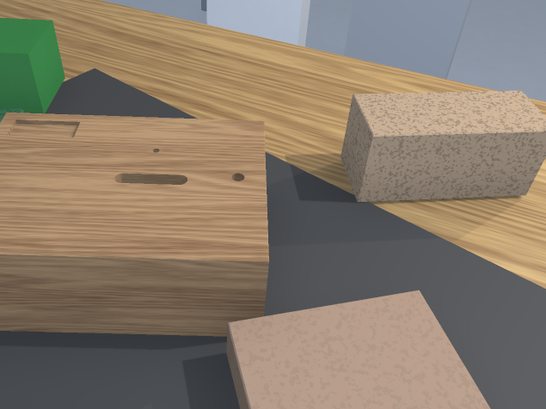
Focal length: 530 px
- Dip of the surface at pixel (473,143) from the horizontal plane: 90 degrees
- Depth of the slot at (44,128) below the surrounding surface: 3mm
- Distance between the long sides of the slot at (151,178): 10mm
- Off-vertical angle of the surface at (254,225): 90 degrees
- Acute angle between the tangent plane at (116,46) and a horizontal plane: 0 degrees
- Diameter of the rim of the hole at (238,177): 8mm
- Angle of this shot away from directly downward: 49 degrees
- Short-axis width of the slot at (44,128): 19mm
